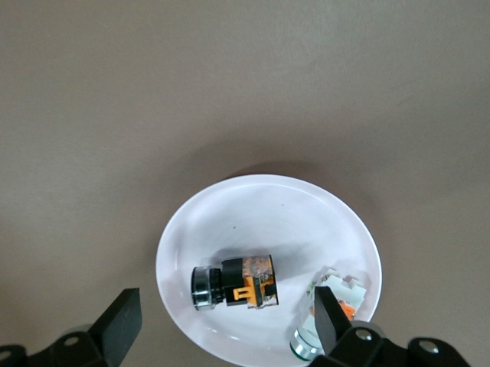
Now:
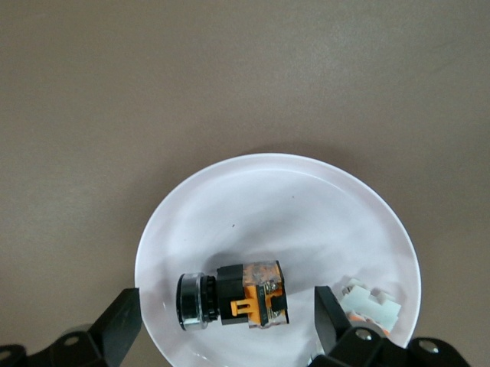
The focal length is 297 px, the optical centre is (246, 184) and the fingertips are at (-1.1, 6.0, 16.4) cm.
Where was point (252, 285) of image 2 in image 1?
[250, 276]
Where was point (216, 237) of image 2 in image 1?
[220, 236]
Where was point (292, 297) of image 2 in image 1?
[281, 283]
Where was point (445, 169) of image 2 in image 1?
[404, 183]
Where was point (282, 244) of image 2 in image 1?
[274, 241]
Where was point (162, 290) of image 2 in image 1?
[178, 278]
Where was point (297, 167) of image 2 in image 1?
[287, 183]
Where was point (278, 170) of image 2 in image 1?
[271, 185]
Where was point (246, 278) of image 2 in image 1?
[245, 271]
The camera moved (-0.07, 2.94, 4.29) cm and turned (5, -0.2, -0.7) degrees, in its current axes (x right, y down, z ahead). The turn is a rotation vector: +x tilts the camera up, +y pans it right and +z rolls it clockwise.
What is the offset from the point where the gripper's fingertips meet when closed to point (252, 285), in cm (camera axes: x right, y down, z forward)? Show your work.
Match in image 1: (250, 276)
Lens distortion: small
With the camera's turn undone = (250, 276) rotated by (-5, 0.2, 0.7) degrees = (250, 305)
Parallax in y = 305 - 285 = 20 px
Pixels from centre = 305 - 184 = 121 px
Depth = (focal length · move down - pixels from centre · move ahead) / parallax = (297 · 2.94 - 121 · 4.29) / 20 = (873.18 - 519.09) / 20 = 354.09 / 20 = 17.7 cm
Right of the camera = (x - centre x) · depth / focal length = (252 - 246) · 17.7 / 297 = 0.4 cm
Down from the camera = (y - centre y) · depth / focal length = (285 - 184) · 17.7 / 297 = 6.0 cm
Offset = (right, down, depth) - fingertips = (0.4, 6.0, 17.7) - (-1.1, 6.0, 16.4) = (1.5, 0.0, 1.3) cm
Between the fingers? maybe
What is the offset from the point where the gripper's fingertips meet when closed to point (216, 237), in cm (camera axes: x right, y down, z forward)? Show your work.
Match in image 1: (220, 236)
Lens distortion: small
With the camera's turn undone = (220, 236) rotated by (-5, 0.2, 0.7) degrees = (220, 263)
Parallax in y = 263 - 237 = 26 px
Pixels from centre = 263 - 184 = 79 px
Depth = (focal length · move down - pixels from centre · move ahead) / parallax = (297 · 2.94 - 79 · 4.29) / 26 = (873.18 - 338.91) / 26 = 534.27 / 26 = 20.5 cm
Right of the camera = (x - centre x) · depth / focal length = (216 - 246) · 20.5 / 297 = -2.1 cm
Down from the camera = (y - centre y) · depth / focal length = (237 - 184) · 20.5 / 297 = 3.7 cm
Offset = (right, down, depth) - fingertips = (-2.1, 3.7, 20.5) - (-1.1, 6.0, 16.4) = (-1.0, -2.3, 4.1) cm
Between the fingers? no
